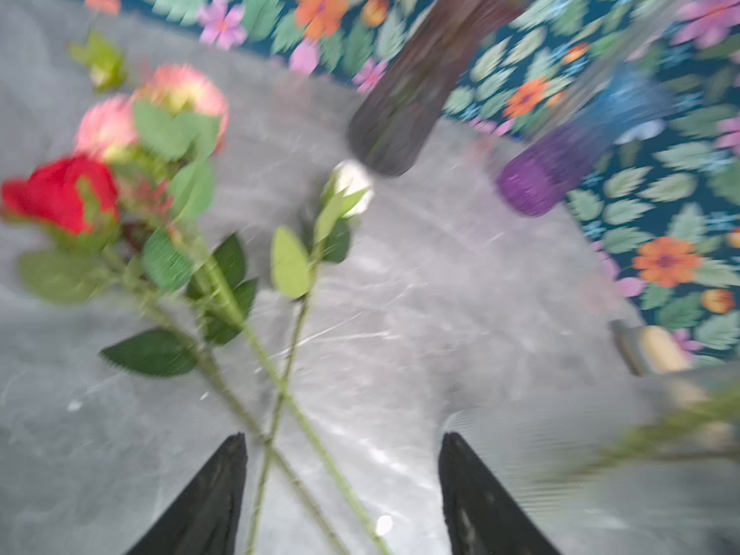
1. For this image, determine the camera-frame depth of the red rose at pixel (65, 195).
0.203 metres.
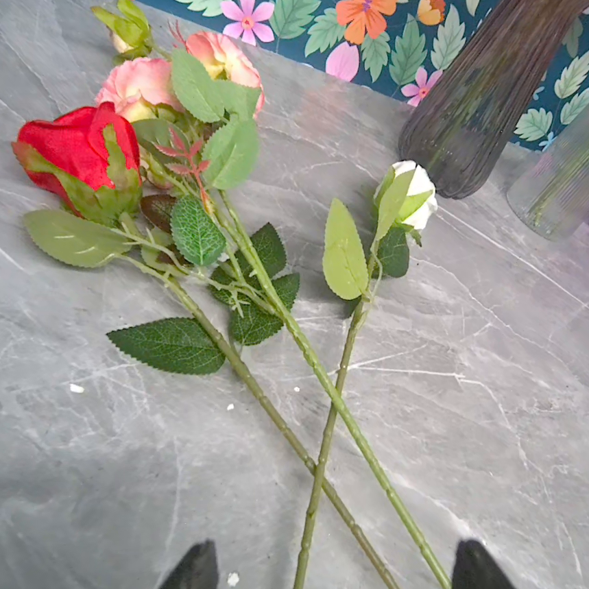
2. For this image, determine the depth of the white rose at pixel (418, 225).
0.383 metres.
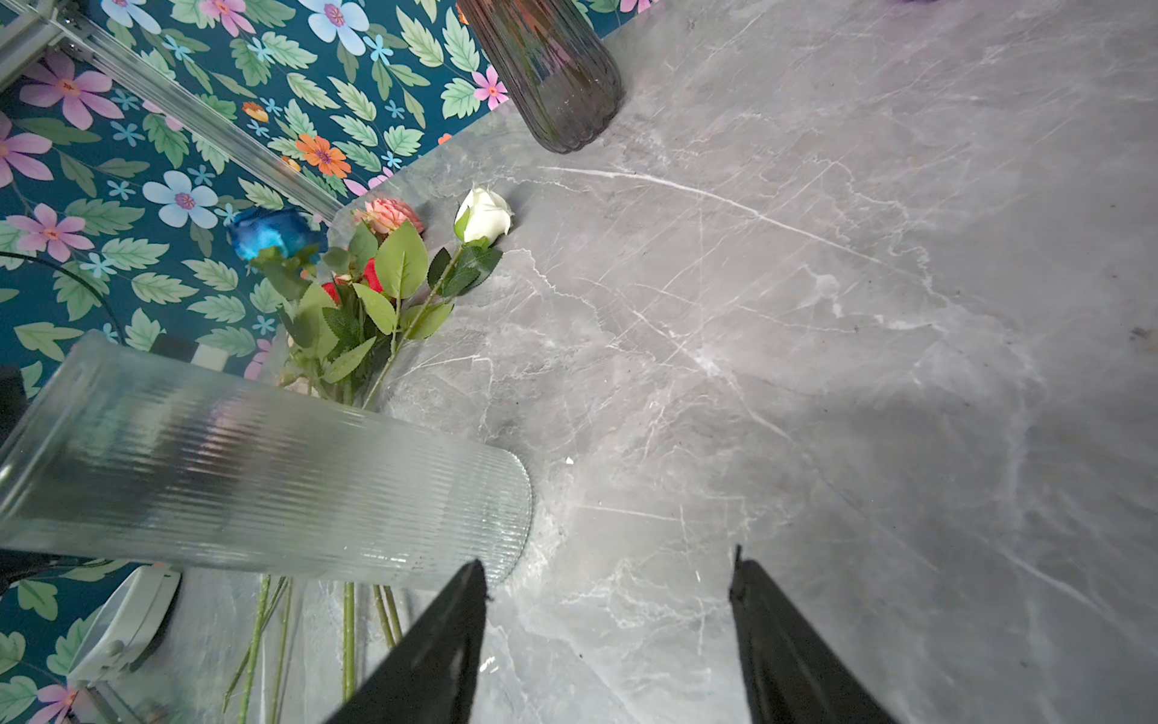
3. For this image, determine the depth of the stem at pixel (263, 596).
0.373 metres.
